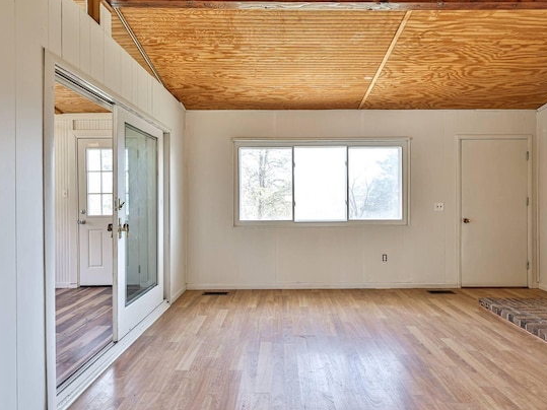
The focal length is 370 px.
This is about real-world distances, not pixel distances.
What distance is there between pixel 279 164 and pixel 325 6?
2515 millimetres

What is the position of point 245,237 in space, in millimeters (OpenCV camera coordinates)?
(-385, 450, 5113)

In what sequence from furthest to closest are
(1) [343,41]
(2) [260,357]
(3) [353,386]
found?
(1) [343,41]
(2) [260,357]
(3) [353,386]

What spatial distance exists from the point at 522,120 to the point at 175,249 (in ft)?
16.1

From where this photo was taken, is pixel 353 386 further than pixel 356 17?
No

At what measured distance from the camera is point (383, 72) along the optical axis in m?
4.02

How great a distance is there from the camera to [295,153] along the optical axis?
5085mm

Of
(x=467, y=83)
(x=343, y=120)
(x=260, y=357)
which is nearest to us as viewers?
(x=260, y=357)

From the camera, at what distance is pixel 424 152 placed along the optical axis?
5058 mm

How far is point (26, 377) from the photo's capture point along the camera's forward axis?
1.88m

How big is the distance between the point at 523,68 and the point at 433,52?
3.80 ft

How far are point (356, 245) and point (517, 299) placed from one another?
6.41 feet

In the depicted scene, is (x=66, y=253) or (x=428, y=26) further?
(x=66, y=253)

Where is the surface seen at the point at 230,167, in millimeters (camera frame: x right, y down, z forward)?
(-578, -505, 5119)

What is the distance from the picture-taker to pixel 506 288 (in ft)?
16.3

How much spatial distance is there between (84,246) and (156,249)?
1.76 metres

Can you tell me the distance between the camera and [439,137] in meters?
5.06

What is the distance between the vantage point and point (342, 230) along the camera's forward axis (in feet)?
16.6

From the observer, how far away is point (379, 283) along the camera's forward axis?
5.06m

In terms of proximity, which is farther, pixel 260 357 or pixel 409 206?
pixel 409 206

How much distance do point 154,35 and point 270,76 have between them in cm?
128

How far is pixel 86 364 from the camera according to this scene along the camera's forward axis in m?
2.66

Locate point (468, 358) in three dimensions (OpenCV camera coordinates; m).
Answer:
(1.48, 1.17, 2.80)
